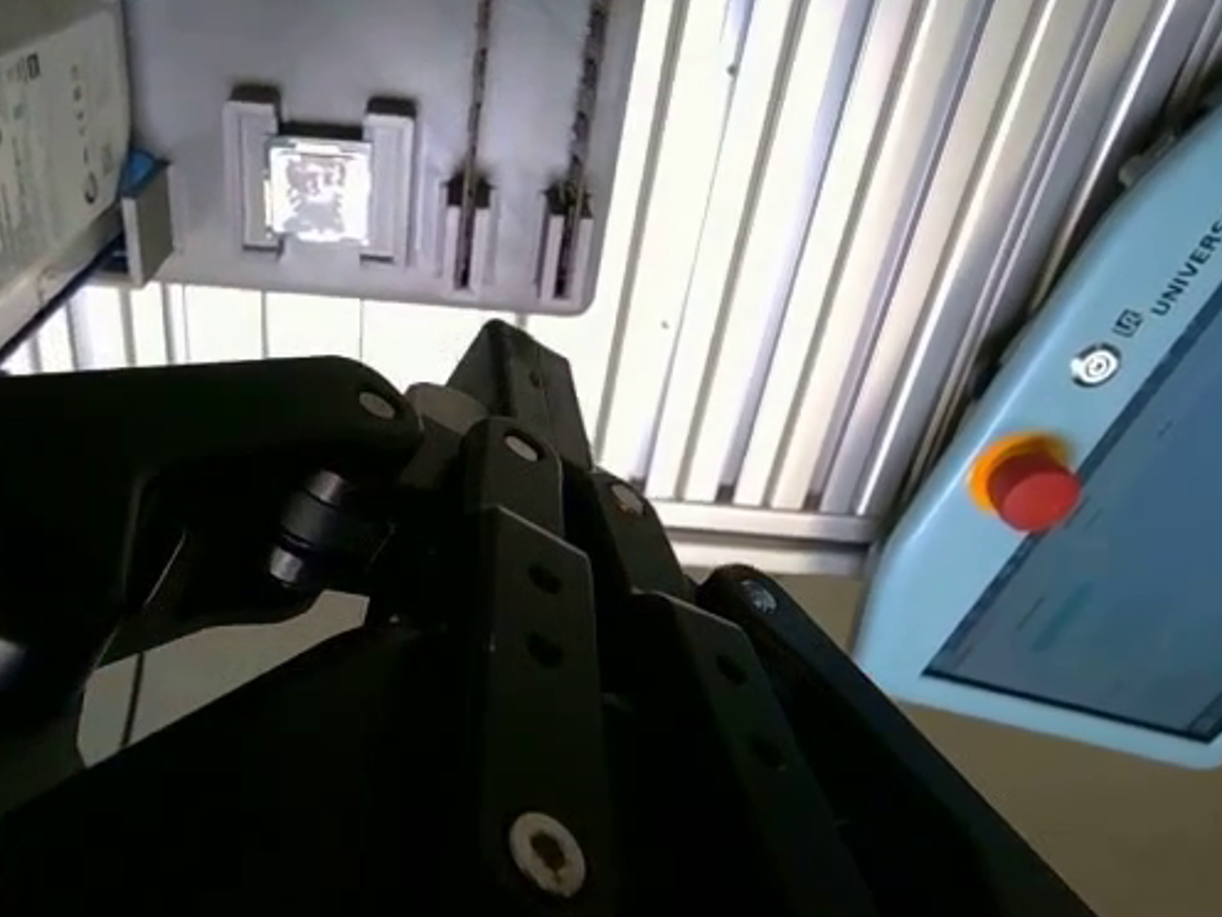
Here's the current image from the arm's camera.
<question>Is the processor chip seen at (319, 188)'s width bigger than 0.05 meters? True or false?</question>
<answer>False</answer>
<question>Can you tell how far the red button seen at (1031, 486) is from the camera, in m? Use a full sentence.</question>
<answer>The distance from the camera to the red button seen at (1031, 486) is 0.351 meters.</answer>
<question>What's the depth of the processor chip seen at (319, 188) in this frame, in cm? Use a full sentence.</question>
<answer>In camera coordinates, the processor chip seen at (319, 188) has a depth of 33.9 centimeters.</answer>
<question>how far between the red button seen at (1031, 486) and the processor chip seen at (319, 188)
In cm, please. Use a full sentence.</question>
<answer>The real-world distance between the red button seen at (1031, 486) and the processor chip seen at (319, 188) is approximately 27.7 centimeters.</answer>
